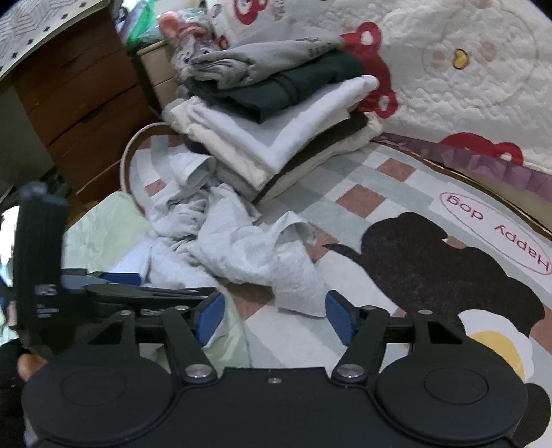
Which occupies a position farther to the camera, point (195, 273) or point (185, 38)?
point (185, 38)

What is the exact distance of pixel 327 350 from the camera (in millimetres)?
291

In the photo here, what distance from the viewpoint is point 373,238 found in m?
0.372

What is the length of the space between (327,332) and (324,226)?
0.174m

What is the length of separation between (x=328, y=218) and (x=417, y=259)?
6.35 inches

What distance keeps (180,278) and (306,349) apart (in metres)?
0.188

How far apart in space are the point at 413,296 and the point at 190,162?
41.9 centimetres

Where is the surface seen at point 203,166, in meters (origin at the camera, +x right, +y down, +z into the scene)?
(-0.129, -0.134, 0.446)

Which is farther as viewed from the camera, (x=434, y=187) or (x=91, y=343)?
(x=434, y=187)

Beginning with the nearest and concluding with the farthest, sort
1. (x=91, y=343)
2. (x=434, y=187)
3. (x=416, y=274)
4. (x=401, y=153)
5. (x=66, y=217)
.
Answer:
(x=91, y=343) → (x=66, y=217) → (x=416, y=274) → (x=434, y=187) → (x=401, y=153)

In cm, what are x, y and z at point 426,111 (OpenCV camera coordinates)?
(31.5, -26.0, 40.7)

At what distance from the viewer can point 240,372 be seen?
5.7cm

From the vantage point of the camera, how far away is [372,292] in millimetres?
310

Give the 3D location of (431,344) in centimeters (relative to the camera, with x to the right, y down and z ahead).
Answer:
(4.7, 3.2, 6.1)

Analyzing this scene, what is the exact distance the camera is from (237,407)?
0.046 metres

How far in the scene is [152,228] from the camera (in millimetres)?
471

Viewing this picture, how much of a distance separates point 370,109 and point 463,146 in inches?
9.72

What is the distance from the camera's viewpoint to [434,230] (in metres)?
0.352

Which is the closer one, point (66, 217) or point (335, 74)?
point (66, 217)

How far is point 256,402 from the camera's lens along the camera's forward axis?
47mm

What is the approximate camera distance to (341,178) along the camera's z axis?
0.483 metres

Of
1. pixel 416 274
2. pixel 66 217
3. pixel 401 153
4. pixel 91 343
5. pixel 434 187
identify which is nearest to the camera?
pixel 91 343

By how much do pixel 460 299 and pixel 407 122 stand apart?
393 mm
